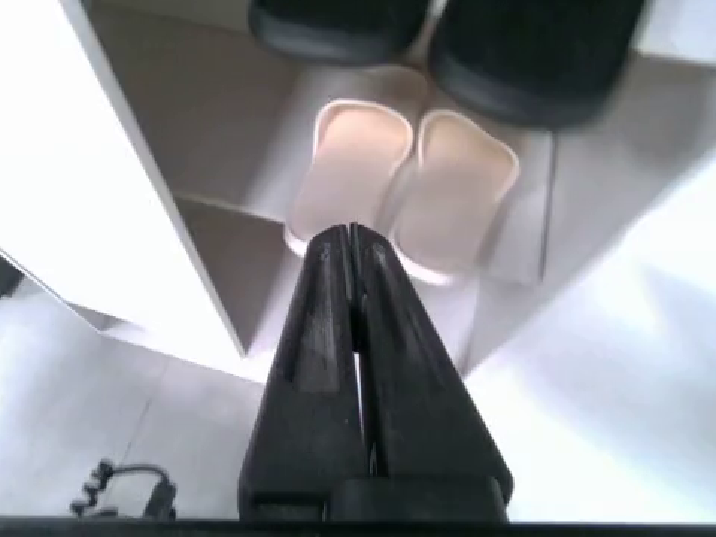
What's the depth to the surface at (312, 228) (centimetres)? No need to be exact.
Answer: About 44 centimetres from the camera.
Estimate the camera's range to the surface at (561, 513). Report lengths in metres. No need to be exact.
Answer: Somewhere near 0.71 metres.
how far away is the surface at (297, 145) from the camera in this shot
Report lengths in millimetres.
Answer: 468 millimetres, roughly.
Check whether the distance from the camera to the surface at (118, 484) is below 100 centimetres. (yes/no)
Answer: Yes
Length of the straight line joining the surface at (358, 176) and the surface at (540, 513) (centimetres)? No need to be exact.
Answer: I'd say 56 centimetres.
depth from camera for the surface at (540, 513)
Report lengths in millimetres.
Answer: Close to 707 millimetres.
